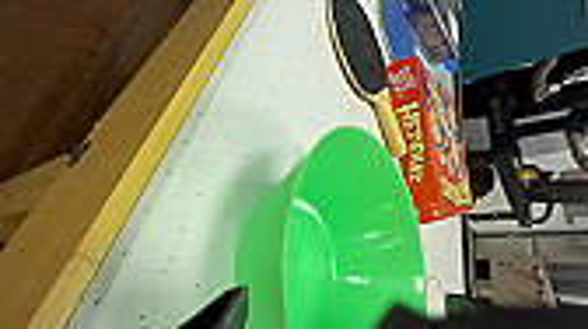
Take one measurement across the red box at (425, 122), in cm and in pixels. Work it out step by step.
Real size ≈ 23.8 cm
Opposite edges: (412, 57), (444, 215)
Size in pixels = √((444 − 412)² + (215 − 57)²) = 161 px
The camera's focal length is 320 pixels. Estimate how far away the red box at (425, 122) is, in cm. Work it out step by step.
Depth = focal length × real size / size in pixels = 320 × 23.8 / 161 = 47.3 cm
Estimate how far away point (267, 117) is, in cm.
26.5
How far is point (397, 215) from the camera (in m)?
0.28
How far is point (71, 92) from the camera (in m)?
0.84
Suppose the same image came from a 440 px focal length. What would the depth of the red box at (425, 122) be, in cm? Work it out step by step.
Depth = focal length × real size / size in pixels = 440 × 23.8 / 161 = 65.0 cm
